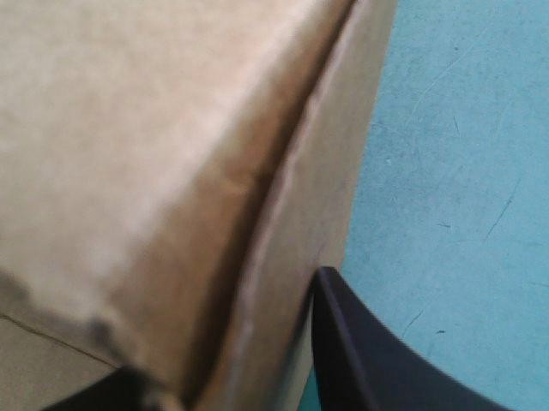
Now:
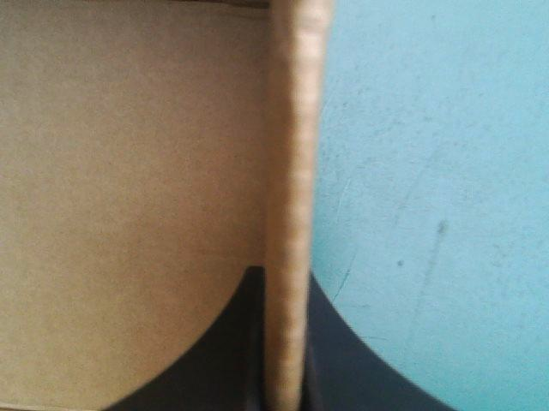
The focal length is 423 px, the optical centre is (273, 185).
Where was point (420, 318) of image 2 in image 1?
out of view
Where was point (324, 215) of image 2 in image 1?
[478, 135]
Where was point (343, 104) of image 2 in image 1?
[504, 30]
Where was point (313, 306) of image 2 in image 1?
on the gripper
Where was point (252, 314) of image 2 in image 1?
on the gripper
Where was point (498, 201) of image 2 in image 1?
out of view
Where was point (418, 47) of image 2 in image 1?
out of view
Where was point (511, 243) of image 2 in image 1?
out of view
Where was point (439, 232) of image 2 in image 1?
out of view
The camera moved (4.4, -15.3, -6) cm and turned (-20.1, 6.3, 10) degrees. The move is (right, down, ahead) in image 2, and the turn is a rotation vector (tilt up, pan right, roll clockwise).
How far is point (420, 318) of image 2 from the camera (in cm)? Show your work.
Same point in image 1: out of view, so can't triangulate
Depth ≈ 29.3 cm
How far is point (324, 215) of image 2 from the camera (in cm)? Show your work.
Same point in image 1: (478, 135)
Lens distortion: small
Corrected for the turn = (478, 135) rotated by (20.1, -6.3, -10) degrees = (418, -57)
Disparity in y = -57 - 215 = -272 px
Pixels from centre = -57 - 185 = -242 px
Depth = (focal length × move down - pixels from centre × move ahead) / disparity = (423 × (-15.3) - (-242) × (-6)) / (-272) = (-6471.9 - 1452) / (-272) = -7923.9 / (-272) = 29.1 cm
